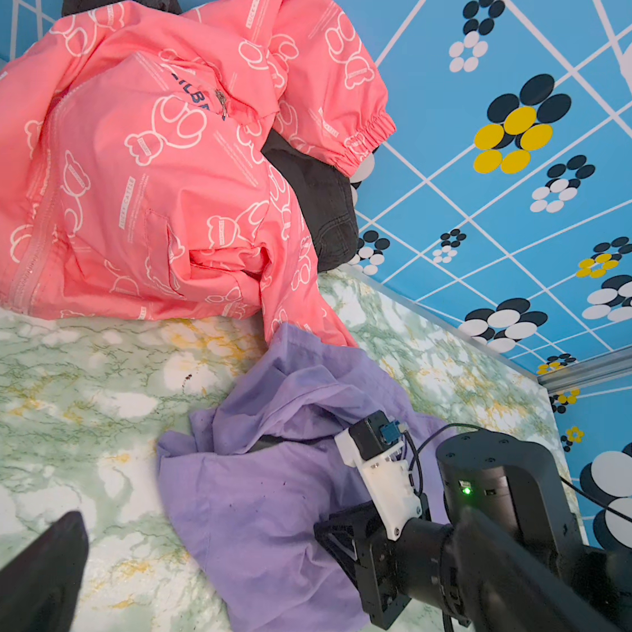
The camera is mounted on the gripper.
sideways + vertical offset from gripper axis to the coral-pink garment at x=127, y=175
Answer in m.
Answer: The in-plane displacement from the gripper axis to the coral-pink garment at x=127, y=175 amounts to 0.104 m to the left and 0.048 m up.
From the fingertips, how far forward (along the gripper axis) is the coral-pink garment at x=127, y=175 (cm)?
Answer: In the pointing direction, the distance still to close between the jaws and the coral-pink garment at x=127, y=175 is 24.3 cm.
